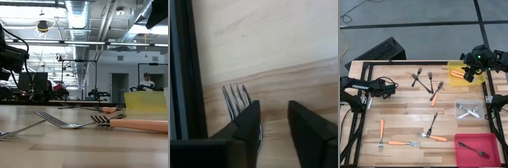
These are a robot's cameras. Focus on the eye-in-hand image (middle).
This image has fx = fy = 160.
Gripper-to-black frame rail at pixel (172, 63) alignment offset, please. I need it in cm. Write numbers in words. Left: eight centimetres and up: two centimetres.
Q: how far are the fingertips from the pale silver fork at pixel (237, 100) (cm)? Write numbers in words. Three centimetres.
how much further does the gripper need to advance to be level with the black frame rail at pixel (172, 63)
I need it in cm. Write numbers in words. Four centimetres.
